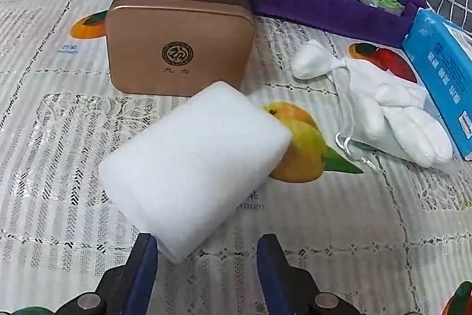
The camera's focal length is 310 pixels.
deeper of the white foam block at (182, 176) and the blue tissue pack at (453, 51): The blue tissue pack
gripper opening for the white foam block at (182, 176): 5.3 cm
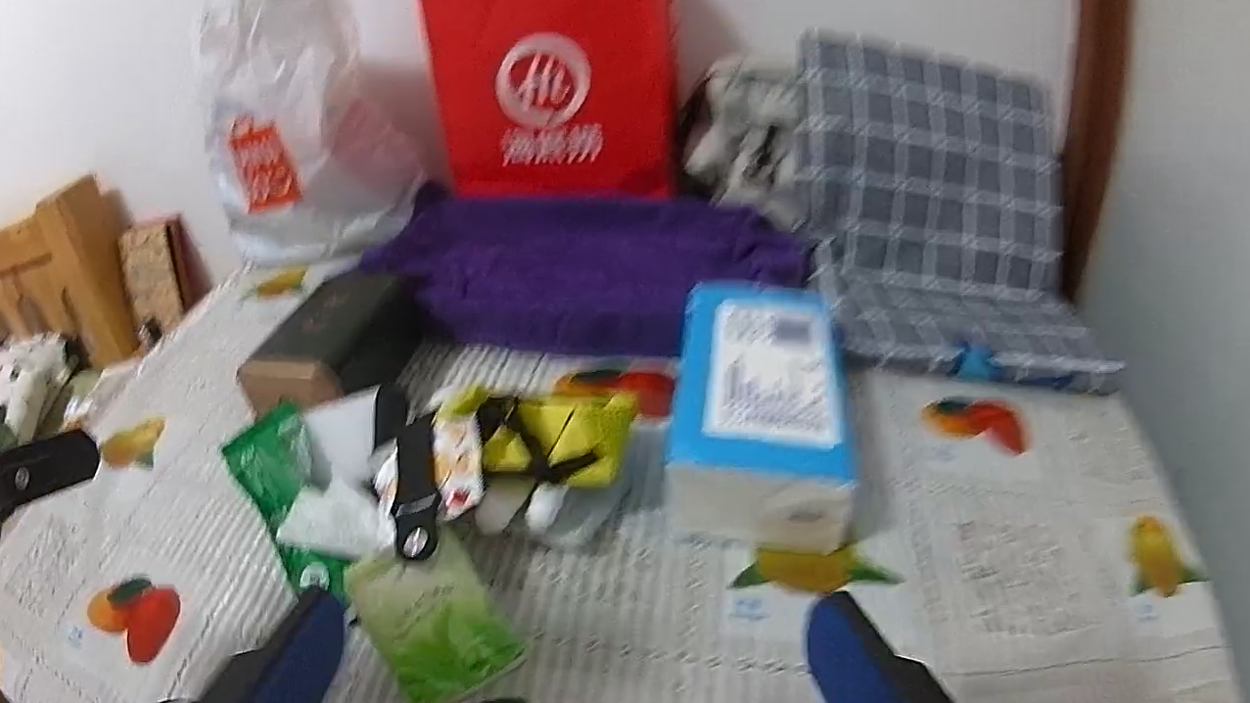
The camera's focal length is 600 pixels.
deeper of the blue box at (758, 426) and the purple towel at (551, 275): The purple towel
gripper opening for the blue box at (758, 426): 8.8 cm
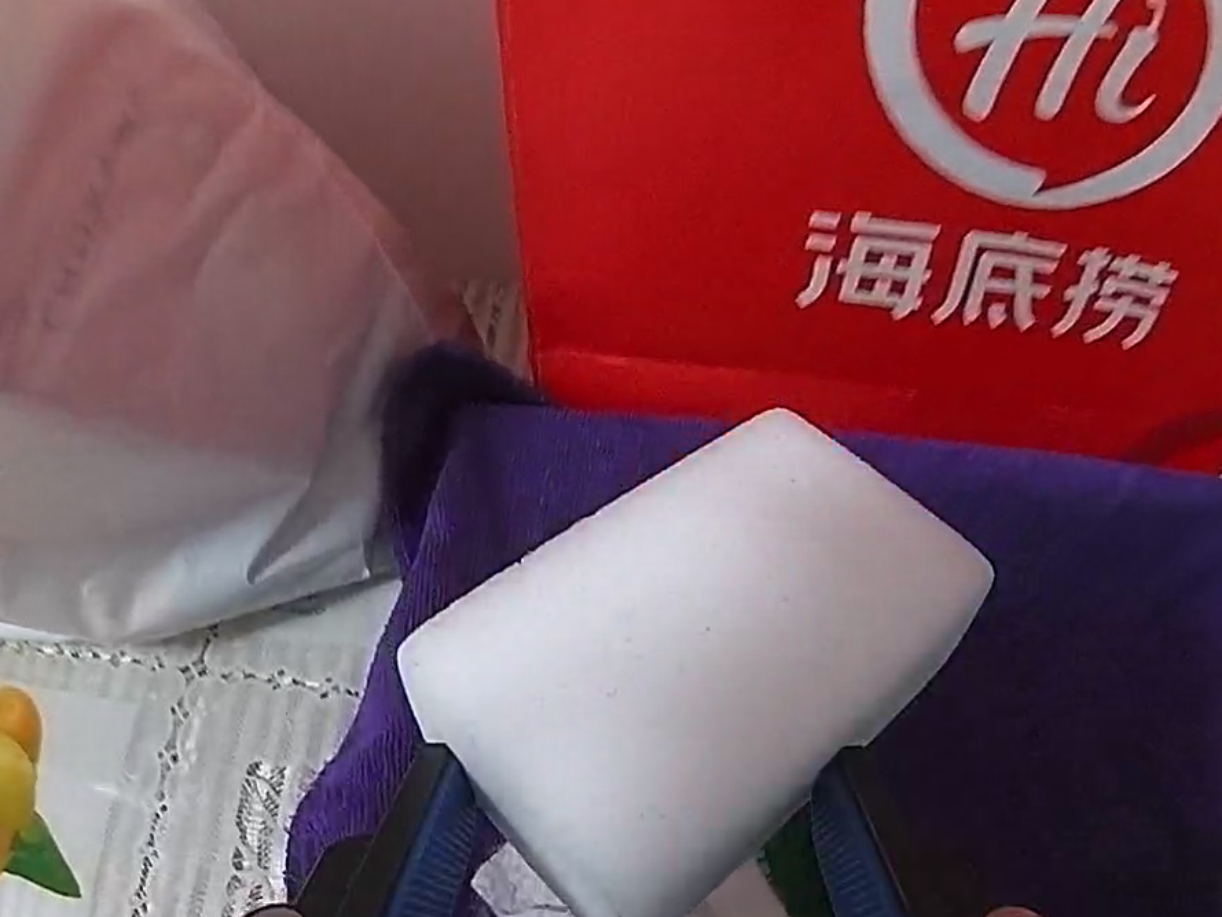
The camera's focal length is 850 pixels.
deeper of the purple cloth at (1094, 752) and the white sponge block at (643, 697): The purple cloth
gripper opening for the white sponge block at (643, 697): 5.0 cm
